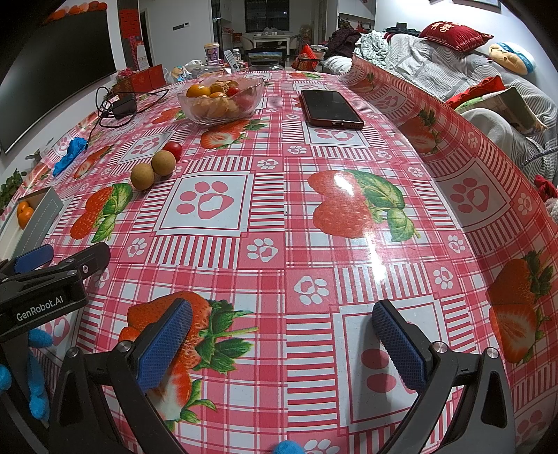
How far is the small red tomato at x=173, y=151 from me, looking through this camera, in meters? Tell me briefly.
Approximately 0.190 metres.
Given the dark phone at x=330, y=108 and point x=379, y=254, return the one farther from the camera. Tell me briefly.
the dark phone at x=330, y=108
Estimate the true distance between the dark phone at x=330, y=108 and the small red tomato at x=173, y=151. Measure in meters. Tell me briefly.
About 0.216 metres.
Estimate how far point x=260, y=215 lies from point x=256, y=289 in the physical scene. Measure in meters. Tell me briefly.
Close to 0.056 metres.
Report the depth value at point x=404, y=233. Measure in meters. Tell me briefly.
It's about 0.140 metres away.
Which sits closer to the camera, point x=260, y=215 or point x=256, y=289, in this frame? Tell me briefly.
That would be point x=256, y=289.
